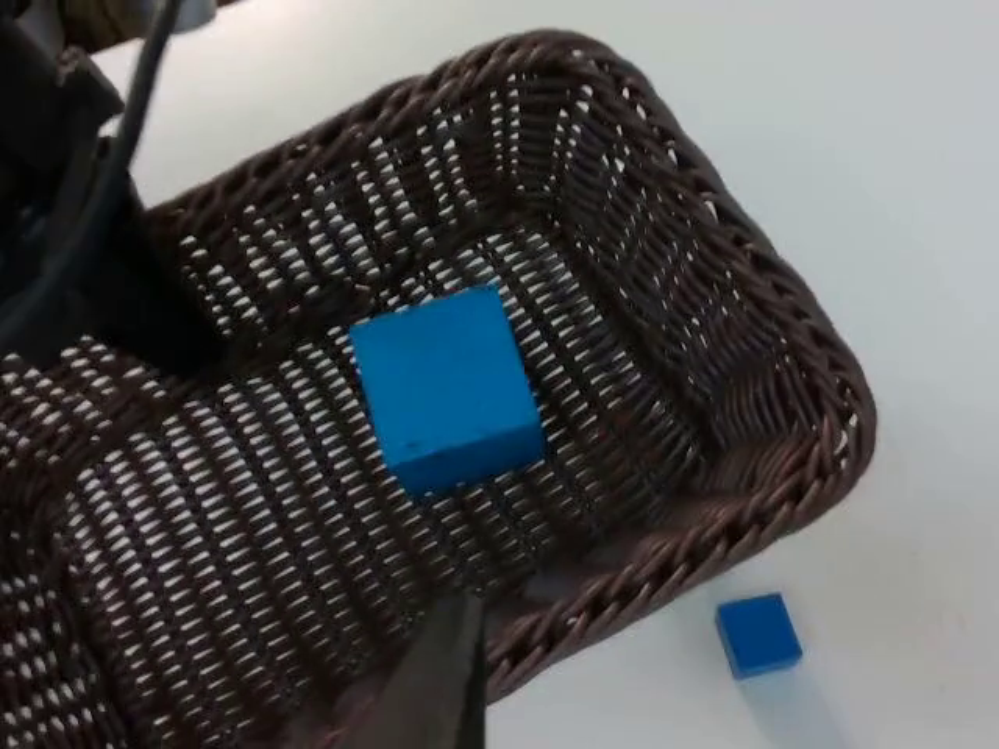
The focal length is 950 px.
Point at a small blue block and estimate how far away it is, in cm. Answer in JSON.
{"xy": [760, 643], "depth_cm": 42.5}
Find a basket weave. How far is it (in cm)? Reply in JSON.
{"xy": [220, 562], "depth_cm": 47.8}
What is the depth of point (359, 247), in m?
0.498
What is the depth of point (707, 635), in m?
0.456
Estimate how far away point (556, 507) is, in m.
0.467
